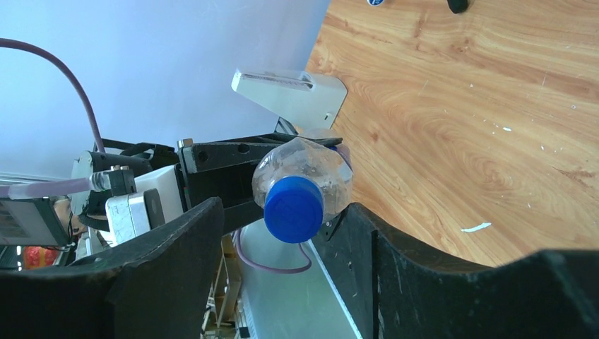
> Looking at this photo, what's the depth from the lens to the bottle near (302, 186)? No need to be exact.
~15 cm.
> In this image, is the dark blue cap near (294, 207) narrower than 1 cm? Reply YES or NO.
NO.
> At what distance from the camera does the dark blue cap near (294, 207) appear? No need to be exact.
~15 cm.
